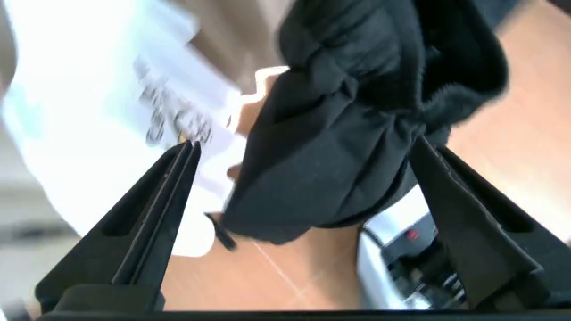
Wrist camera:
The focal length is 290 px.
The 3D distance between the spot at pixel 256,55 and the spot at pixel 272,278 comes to 39.3 in.
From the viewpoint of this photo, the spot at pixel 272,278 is 51.4 in away.
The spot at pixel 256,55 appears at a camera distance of 50.3 in.
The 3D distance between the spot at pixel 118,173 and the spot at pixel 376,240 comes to 32.5 in.
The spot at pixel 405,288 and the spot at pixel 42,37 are 43.5 in apart.
